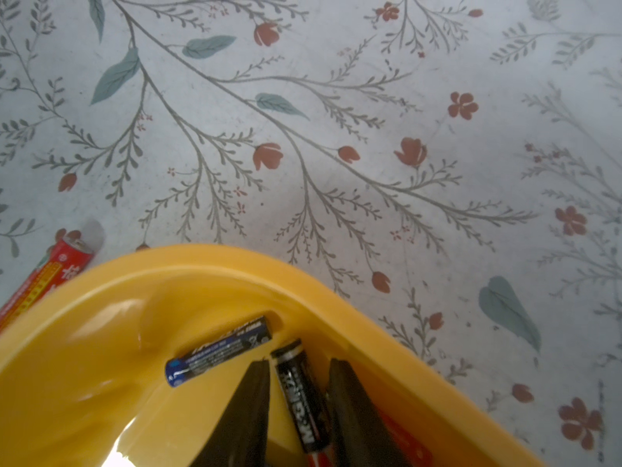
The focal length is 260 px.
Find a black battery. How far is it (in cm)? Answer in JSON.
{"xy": [296, 388], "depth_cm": 10.1}
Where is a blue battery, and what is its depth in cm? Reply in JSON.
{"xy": [219, 351], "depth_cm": 10.7}
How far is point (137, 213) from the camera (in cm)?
13.1
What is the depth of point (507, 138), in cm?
13.9
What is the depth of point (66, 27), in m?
0.159
